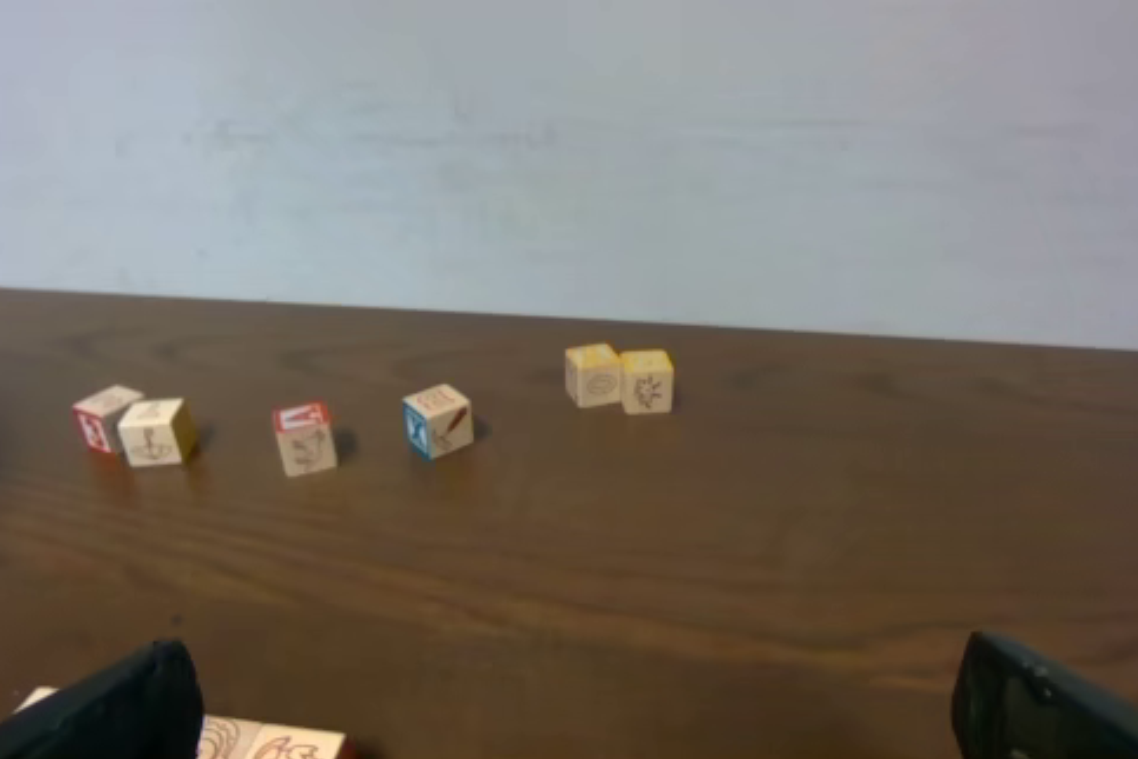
**Give me the width of the blue-faced cube at (439, 411), please. I need it in mm.**
About 40 mm.

**Depth to the blue-faced cube at (439, 411), please. I need it in mm.**
About 431 mm.

